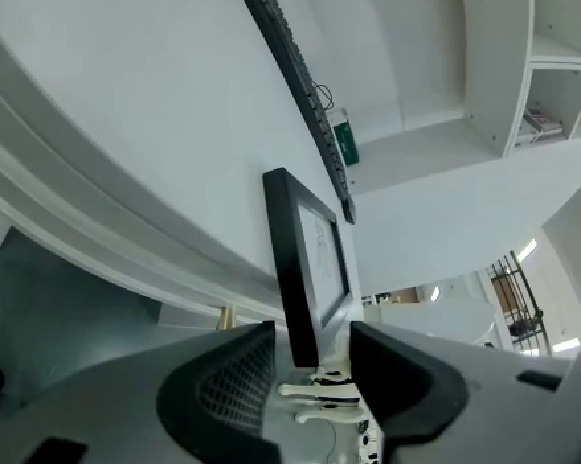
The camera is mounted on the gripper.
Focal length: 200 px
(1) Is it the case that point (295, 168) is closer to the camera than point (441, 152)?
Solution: Yes
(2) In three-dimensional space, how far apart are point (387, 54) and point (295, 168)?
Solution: 0.57 m
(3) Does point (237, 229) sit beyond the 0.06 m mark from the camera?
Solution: Yes
